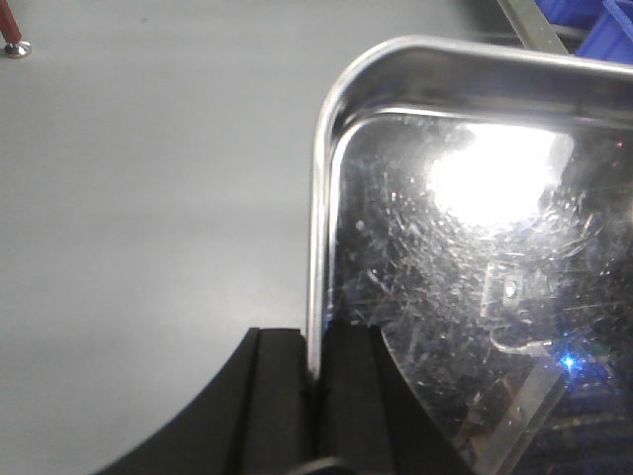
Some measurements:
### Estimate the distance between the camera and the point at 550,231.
Around 201 mm.

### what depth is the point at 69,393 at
It's about 1037 mm away.

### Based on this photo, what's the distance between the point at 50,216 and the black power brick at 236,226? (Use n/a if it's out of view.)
n/a

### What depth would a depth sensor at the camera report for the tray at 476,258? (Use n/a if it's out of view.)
It's roughly 195 mm from the lens.

